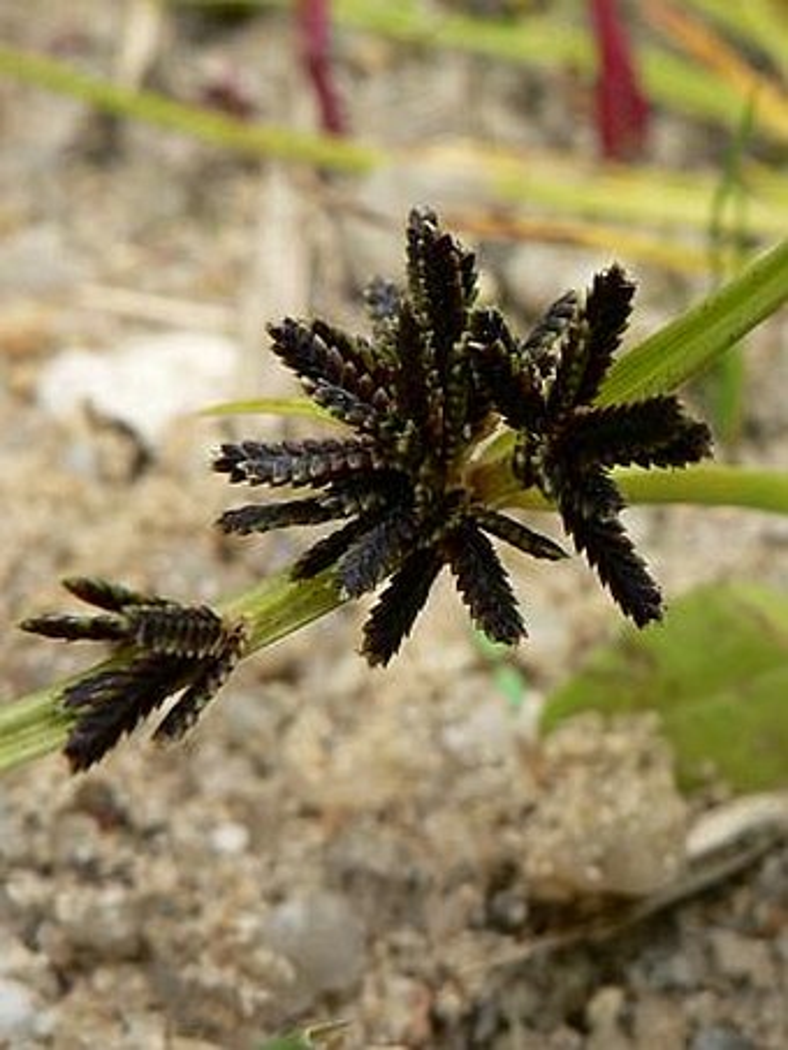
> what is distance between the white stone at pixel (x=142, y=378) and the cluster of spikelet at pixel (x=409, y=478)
82 millimetres
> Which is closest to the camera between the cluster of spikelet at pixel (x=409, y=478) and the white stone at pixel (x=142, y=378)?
The cluster of spikelet
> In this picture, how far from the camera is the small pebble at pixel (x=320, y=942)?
183 millimetres
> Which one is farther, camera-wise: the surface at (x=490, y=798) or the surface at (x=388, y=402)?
The surface at (x=490, y=798)
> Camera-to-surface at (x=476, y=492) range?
150 millimetres
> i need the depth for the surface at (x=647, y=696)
192 millimetres
